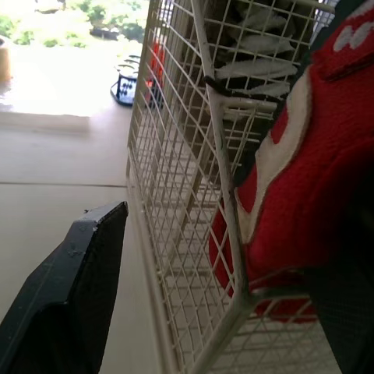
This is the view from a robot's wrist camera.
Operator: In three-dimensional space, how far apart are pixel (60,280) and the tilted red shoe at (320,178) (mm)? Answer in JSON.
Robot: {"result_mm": 55}
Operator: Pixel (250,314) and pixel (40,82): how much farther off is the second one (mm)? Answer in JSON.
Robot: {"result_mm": 387}
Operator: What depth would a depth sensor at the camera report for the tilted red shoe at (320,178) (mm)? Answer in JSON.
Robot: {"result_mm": 61}
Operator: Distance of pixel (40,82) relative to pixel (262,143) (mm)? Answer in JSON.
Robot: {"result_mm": 491}
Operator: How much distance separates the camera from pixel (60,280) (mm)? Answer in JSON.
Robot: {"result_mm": 61}
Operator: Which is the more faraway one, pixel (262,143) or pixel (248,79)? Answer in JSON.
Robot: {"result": "pixel (248,79)"}
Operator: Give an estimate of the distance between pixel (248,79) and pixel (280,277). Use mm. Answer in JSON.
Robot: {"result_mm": 151}
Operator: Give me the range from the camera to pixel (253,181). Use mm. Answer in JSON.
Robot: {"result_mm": 84}
